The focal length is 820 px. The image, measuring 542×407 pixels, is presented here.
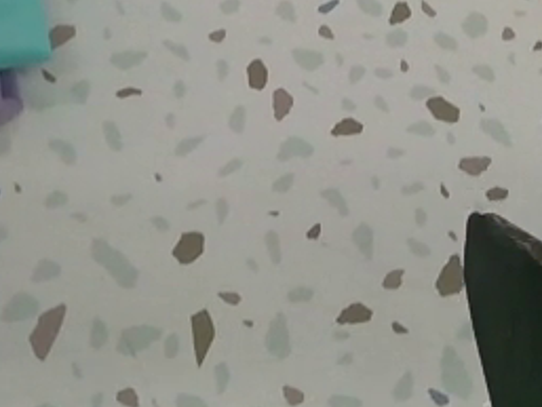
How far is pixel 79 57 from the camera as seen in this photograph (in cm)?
45.9

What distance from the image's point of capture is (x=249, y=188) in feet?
1.465

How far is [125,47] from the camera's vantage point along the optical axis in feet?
1.531

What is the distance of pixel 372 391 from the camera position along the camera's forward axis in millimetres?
417

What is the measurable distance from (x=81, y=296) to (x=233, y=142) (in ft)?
0.380

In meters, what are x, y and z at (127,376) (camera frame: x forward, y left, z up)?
(0.400, 0.068, -0.080)

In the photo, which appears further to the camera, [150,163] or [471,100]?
[471,100]

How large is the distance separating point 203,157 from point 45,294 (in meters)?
0.109

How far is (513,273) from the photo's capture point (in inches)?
4.88

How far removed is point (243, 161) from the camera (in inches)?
17.79

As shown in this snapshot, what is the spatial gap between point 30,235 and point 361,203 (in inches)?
6.88

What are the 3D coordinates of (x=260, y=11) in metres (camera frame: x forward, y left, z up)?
(0.491, 0.006, 0.117)

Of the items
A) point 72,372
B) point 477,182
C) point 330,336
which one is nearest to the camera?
point 72,372

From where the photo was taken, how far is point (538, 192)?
0.475m

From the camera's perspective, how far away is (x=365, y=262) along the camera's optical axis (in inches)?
17.39

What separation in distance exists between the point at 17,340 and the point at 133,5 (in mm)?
202

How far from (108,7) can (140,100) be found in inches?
2.55

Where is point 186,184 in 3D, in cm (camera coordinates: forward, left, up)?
(44.2, 4.5, 1.1)

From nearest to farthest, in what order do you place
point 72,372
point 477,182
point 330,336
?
1. point 72,372
2. point 330,336
3. point 477,182

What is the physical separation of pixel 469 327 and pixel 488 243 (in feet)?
1.032

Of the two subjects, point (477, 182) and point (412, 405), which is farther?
point (477, 182)

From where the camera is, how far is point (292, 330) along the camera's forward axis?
0.422 m
